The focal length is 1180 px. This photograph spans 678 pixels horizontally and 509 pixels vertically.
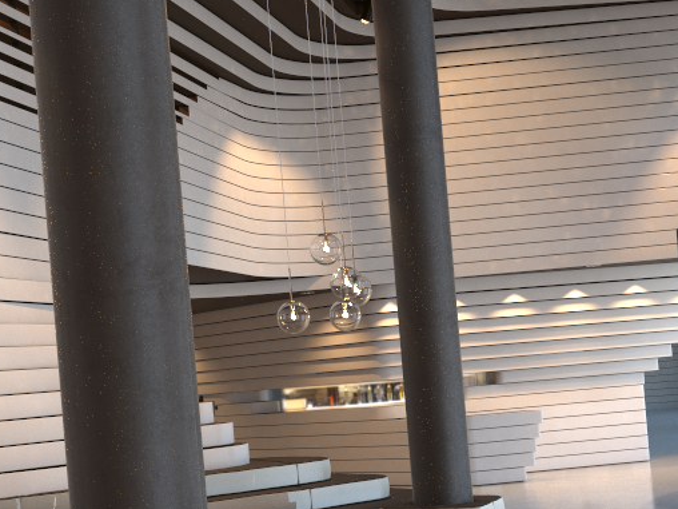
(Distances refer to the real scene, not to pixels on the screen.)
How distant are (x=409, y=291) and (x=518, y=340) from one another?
29.7 ft

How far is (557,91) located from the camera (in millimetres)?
15470

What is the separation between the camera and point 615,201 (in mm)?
15305

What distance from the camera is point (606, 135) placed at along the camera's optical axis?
15394mm

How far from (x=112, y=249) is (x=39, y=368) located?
6.07m

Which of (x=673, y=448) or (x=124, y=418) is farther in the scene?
(x=673, y=448)

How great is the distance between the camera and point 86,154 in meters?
3.10

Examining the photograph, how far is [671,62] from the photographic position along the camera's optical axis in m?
15.4

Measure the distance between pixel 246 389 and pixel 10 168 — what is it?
29.3 feet

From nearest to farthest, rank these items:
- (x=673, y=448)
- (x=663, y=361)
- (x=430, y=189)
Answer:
1. (x=430, y=189)
2. (x=673, y=448)
3. (x=663, y=361)

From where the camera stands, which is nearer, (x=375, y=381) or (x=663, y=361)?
(x=375, y=381)

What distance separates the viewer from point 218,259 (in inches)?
530

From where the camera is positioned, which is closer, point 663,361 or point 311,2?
point 311,2

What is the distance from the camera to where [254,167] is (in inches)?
589

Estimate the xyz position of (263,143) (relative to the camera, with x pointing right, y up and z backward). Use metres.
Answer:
(-0.97, 1.39, -15.17)

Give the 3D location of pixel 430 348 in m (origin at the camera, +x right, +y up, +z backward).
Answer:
(0.56, -0.58, -7.28)

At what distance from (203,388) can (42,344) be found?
9.39 m

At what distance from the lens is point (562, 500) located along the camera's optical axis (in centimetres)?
1279

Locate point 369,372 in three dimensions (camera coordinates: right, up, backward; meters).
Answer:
(0.41, -1.61, -16.07)

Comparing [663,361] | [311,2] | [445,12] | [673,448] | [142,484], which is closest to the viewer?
[142,484]

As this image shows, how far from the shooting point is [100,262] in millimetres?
3066

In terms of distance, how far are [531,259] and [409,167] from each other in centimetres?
815

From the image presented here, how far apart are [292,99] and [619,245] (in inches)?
180
